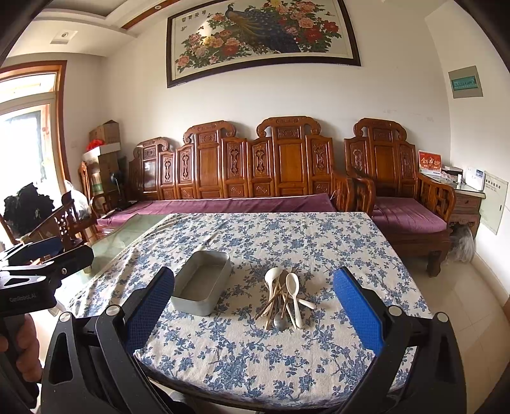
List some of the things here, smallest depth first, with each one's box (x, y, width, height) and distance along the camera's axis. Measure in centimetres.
blue floral tablecloth: [69, 213, 361, 195], 31.6 cm
metal spoon: [273, 292, 15, 39], 37.9 cm
white spoon: [286, 273, 17, 56], 46.8 cm
white spoon: [263, 267, 19, 48], 50.0 cm
gray rectangular container: [171, 250, 61, 66], 52.2 cm
carved wooden armchair: [344, 118, 111, 158], 100.5 cm
carved wooden sofa: [129, 116, 246, 95], 150.7 cm
carved wooden armchair: [78, 162, 43, 62], 152.1 cm
cardboard box: [82, 143, 38, 21], 153.0 cm
cardboard box: [85, 152, 34, 43], 157.3 cm
cardboard box: [89, 120, 31, 24], 167.0 cm

